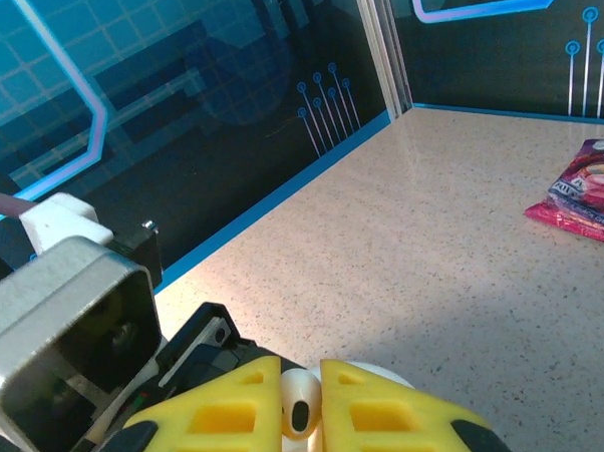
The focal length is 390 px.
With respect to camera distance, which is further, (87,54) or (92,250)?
(87,54)

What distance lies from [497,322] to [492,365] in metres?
0.045

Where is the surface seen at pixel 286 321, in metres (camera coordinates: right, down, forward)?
(-0.018, 0.111, 0.453)

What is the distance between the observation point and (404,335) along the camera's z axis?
380 mm

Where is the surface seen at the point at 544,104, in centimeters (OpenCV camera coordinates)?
(36.7, -18.4, 59.8)

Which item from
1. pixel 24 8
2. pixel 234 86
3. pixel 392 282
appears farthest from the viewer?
pixel 234 86

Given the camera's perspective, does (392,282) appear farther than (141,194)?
No

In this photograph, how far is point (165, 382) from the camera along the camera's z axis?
0.448 feet

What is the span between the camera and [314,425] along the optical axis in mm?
80

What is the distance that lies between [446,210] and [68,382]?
47.7cm

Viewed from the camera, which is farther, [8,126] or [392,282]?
[8,126]

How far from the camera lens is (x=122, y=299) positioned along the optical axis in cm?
9.5

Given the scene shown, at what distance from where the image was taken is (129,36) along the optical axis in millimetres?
537

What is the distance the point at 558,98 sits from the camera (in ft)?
1.891

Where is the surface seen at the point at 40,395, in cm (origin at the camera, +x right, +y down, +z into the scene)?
(-5.6, 3.6, 8.1)

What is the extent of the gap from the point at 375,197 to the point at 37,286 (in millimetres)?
522

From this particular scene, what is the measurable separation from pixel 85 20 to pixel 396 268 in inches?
19.82

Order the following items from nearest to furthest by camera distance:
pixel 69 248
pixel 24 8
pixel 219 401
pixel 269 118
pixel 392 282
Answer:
pixel 219 401, pixel 69 248, pixel 392 282, pixel 24 8, pixel 269 118

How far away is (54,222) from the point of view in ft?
0.382

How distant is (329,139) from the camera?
30.49 inches

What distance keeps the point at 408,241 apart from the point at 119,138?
43.1 cm

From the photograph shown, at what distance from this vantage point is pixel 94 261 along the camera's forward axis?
95mm

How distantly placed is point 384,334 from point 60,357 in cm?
34.4
